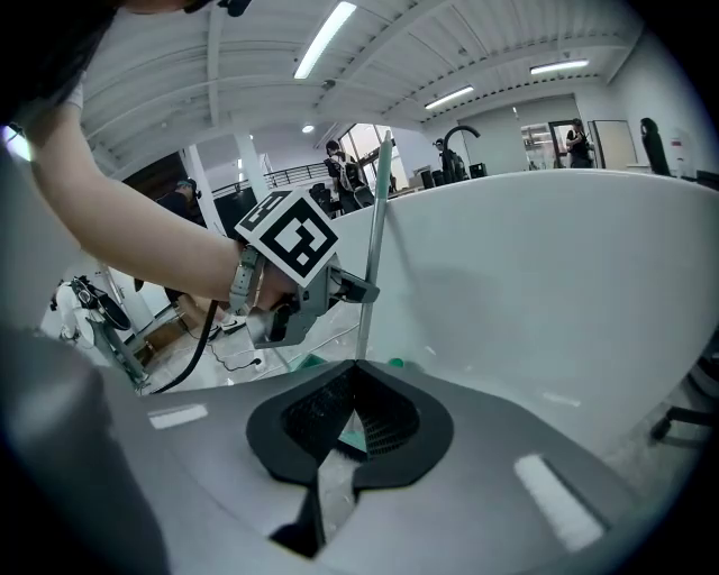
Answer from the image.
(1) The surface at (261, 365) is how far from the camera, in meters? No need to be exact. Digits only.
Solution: 0.78
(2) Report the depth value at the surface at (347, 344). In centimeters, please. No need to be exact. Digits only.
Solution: 80
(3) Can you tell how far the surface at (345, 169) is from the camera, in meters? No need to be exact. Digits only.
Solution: 2.16
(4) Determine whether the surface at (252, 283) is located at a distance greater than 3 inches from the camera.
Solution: Yes.
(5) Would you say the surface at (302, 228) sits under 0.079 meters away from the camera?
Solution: No.
